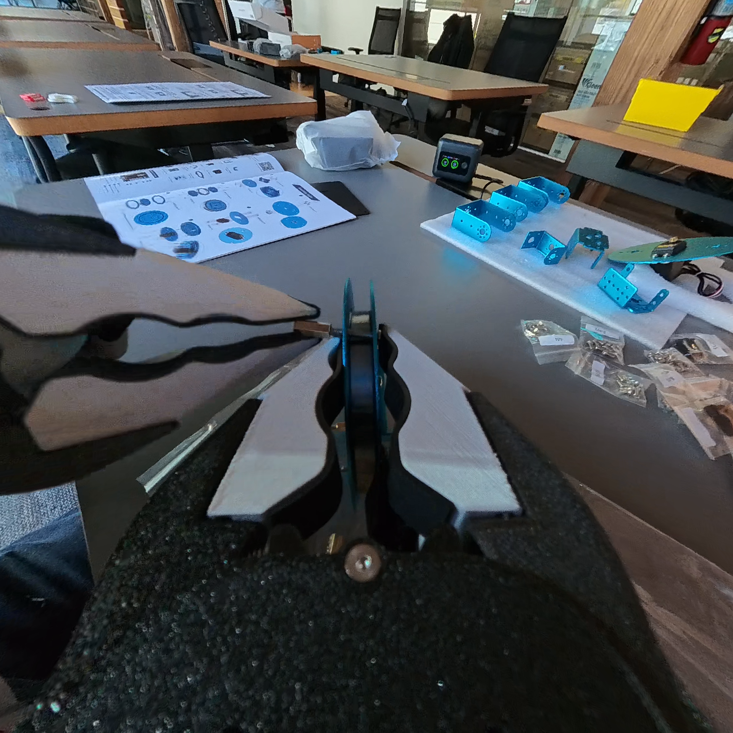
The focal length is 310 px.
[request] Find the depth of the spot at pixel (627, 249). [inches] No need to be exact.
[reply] About 16in
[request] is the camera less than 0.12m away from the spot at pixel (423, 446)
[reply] Yes
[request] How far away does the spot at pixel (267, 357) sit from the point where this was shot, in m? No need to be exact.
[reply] About 0.12m
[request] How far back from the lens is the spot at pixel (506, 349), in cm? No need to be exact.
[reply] About 29cm
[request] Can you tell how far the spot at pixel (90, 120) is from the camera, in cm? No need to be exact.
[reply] About 70cm
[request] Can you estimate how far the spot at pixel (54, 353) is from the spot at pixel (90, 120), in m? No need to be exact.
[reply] About 0.96m
